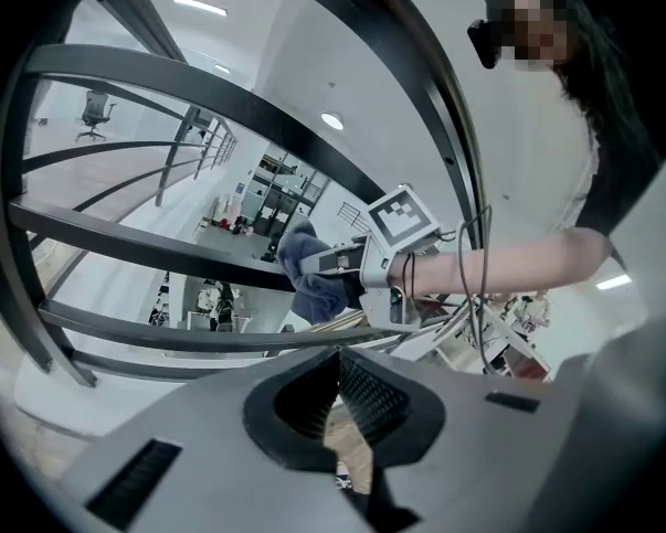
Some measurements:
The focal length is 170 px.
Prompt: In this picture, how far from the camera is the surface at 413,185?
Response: 5.779 m

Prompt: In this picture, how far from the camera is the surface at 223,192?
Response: 6.564 m

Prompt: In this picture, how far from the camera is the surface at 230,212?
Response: 7.106 m

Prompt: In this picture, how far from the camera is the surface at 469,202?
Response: 0.385 m

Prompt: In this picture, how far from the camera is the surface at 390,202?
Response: 0.179 m

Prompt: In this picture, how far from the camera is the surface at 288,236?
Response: 0.241 m

